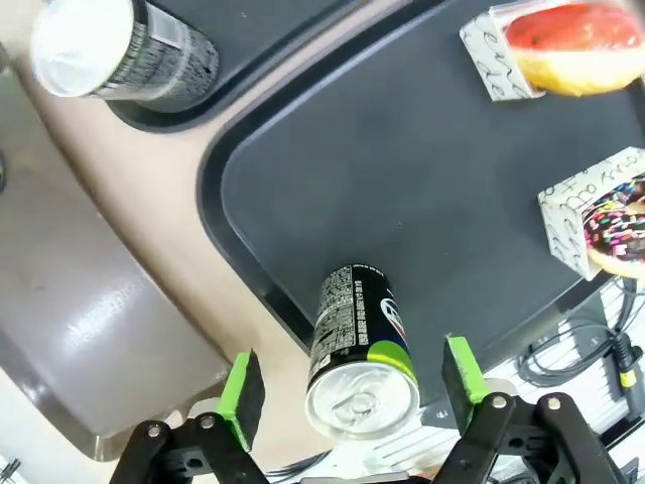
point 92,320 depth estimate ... 28 centimetres
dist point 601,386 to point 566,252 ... 50 centimetres
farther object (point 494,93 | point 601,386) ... Point 601,386
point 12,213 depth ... 25 centimetres
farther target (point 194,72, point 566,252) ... Point 566,252
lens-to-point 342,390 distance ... 15 centimetres
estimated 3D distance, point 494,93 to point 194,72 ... 18 centimetres
